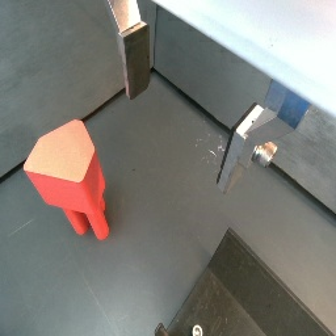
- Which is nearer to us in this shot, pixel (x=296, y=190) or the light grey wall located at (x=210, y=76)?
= pixel (x=296, y=190)
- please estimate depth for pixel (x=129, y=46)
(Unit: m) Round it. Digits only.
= 0.13
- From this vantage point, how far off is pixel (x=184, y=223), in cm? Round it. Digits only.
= 25
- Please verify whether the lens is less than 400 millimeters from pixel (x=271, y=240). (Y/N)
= Y
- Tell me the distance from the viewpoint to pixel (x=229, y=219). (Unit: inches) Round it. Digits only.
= 10
